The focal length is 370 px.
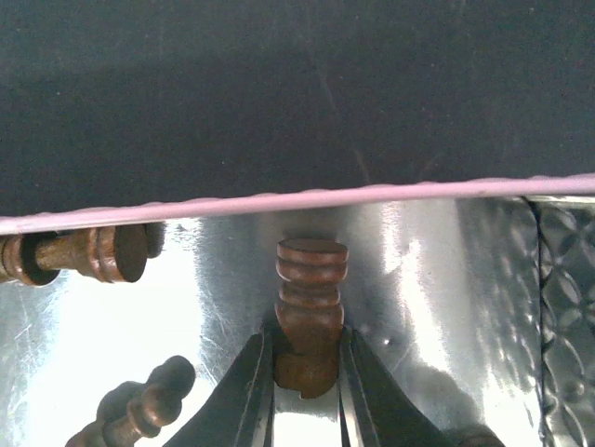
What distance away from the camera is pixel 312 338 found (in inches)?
3.50

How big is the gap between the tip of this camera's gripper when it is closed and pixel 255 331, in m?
0.014

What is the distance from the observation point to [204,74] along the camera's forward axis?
0.313 ft

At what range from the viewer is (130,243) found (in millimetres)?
86

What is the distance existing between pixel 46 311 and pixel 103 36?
7.5 cm

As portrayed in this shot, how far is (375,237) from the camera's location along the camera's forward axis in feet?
0.315

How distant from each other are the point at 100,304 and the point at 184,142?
0.160ft

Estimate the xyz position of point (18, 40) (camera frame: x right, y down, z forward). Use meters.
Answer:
(-0.072, -0.048, 0.094)

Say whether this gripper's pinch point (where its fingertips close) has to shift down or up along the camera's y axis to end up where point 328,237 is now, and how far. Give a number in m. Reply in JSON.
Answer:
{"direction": "up", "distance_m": 0.030}

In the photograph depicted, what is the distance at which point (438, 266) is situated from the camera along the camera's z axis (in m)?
0.097

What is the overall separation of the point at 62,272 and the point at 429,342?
10.0cm

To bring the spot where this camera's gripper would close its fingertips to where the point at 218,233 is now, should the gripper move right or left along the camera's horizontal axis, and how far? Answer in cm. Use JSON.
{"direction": "left", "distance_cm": 2.2}

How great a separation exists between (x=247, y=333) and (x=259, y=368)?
0.025 meters

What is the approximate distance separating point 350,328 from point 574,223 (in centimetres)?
5.6

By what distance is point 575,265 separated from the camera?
8.2cm

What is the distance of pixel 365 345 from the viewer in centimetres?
8.1

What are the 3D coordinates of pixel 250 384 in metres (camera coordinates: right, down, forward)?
(-0.008, 0.029, 0.066)

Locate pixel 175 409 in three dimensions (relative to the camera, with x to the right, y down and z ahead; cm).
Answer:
(-2.8, 4.4, 8.6)

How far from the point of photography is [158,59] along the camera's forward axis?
0.312 ft

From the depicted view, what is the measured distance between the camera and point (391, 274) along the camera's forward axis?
97mm

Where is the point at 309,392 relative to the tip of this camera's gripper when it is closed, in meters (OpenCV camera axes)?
(0.001, 0.008, -0.007)

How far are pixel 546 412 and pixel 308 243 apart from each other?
7.9 cm
